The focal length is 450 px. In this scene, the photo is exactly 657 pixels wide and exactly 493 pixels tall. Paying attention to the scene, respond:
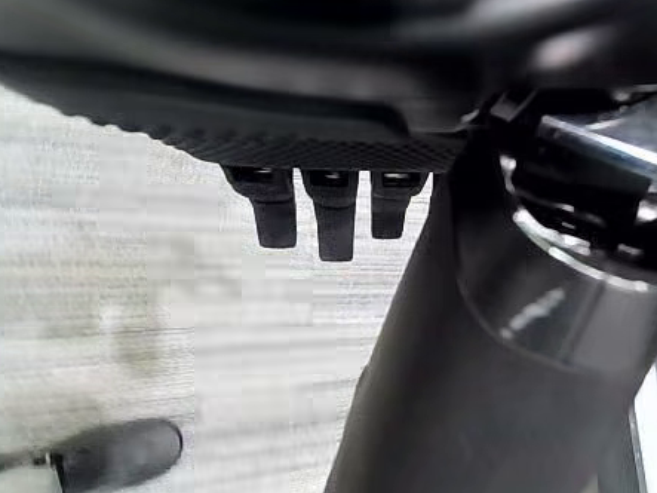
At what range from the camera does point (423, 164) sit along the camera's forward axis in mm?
81

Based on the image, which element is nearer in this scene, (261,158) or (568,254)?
(568,254)

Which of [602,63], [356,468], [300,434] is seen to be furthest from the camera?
[300,434]

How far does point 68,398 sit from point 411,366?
59.4 cm

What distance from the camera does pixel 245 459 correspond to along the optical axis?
0.607 metres

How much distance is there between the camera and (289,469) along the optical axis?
619 millimetres

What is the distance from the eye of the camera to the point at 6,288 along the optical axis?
0.569 meters

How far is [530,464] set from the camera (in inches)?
2.90

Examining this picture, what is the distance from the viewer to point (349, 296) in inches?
25.71

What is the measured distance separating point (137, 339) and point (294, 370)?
193mm

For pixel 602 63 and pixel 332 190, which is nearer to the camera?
pixel 602 63

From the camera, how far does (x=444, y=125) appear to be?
0.064m

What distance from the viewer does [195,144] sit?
0.079 m

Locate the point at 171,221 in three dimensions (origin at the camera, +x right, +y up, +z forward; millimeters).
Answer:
(-194, 32, 610)

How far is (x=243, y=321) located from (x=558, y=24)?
0.601m

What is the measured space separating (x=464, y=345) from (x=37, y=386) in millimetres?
616

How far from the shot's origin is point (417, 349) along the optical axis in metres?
0.081

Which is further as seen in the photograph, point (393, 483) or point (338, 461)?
point (338, 461)

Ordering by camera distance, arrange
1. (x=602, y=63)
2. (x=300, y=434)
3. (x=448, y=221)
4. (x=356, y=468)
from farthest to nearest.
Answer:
(x=300, y=434)
(x=356, y=468)
(x=448, y=221)
(x=602, y=63)

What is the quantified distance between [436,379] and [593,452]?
0.028 meters

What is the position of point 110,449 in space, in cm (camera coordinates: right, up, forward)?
(-24.0, -22.7, 56.8)

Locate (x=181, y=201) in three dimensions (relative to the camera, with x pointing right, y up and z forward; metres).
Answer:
(-0.184, 0.059, 0.614)

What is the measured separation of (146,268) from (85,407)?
16.6 centimetres
